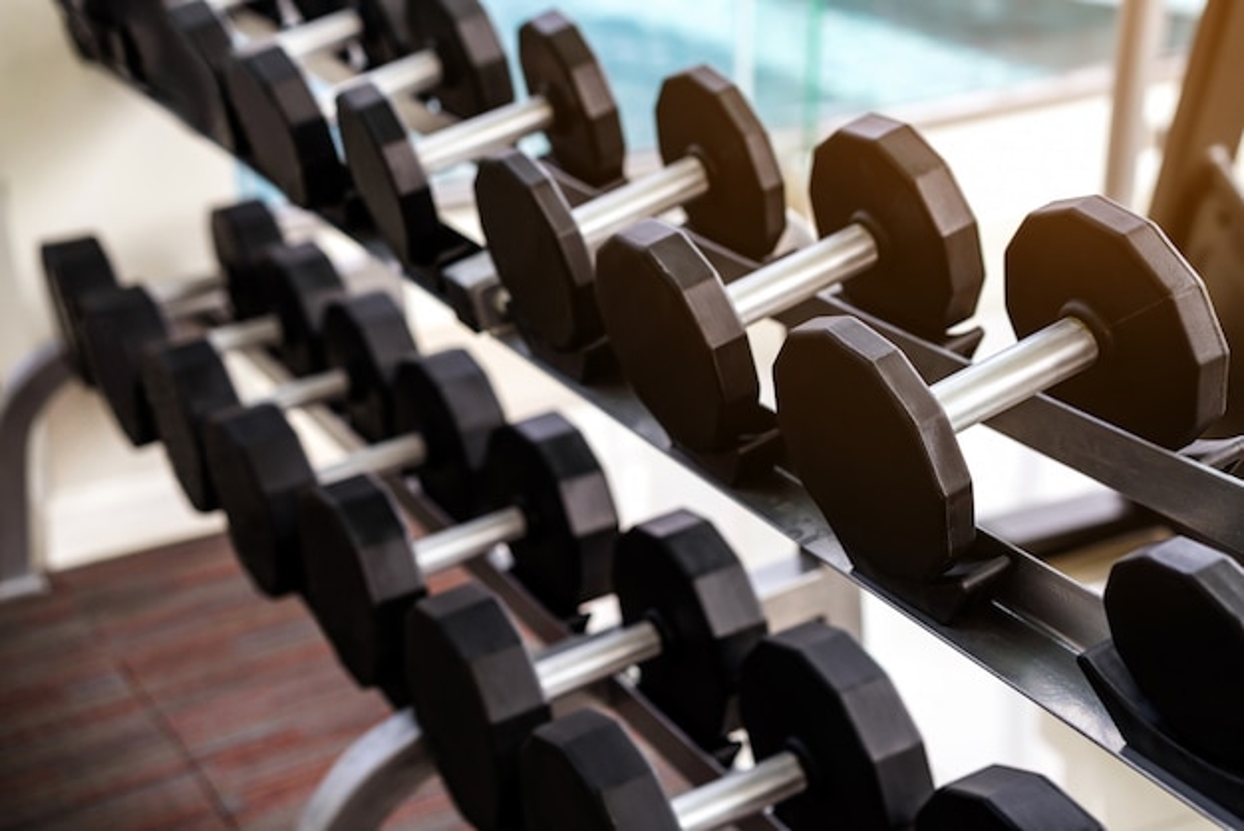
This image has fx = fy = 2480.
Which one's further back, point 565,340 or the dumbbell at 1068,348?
point 565,340
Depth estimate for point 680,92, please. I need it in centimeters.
192.4 centimeters
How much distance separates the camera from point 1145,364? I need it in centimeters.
151.8 centimeters
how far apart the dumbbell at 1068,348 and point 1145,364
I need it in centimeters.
4.8 centimeters
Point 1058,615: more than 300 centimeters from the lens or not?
nope
